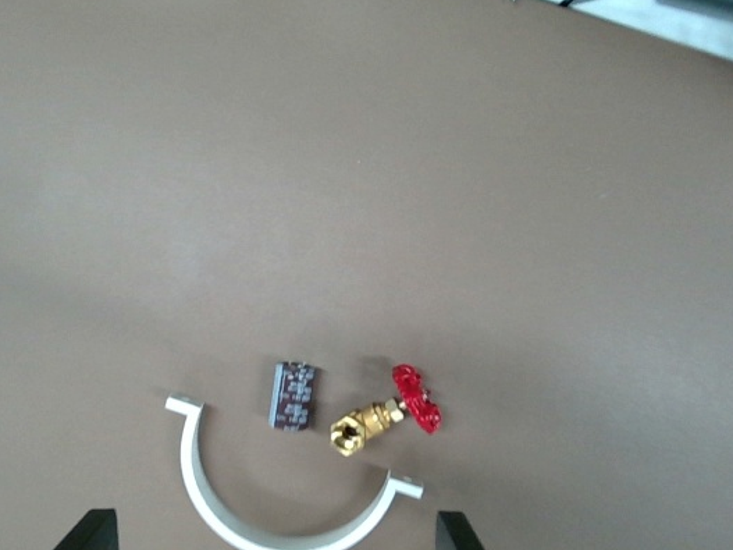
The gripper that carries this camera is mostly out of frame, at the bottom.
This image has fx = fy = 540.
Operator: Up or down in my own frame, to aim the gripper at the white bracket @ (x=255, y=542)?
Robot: Down
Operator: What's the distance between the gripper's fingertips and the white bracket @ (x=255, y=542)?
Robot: About 262 mm
